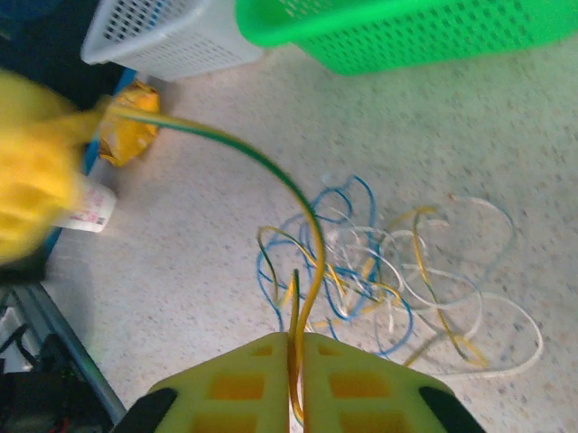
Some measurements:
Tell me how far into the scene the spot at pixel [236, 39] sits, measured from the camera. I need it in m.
Maybe 0.349 m.
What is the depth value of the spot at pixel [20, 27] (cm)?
The spot at pixel [20, 27] sits about 53.2 cm away.
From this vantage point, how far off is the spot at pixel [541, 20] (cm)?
Its depth is about 19.5 cm.
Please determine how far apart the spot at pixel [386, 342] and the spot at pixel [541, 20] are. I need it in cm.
Close to 20.8 cm.
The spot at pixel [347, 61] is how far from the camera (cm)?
Its depth is about 27.8 cm.
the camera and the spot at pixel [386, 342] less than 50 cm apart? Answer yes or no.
yes
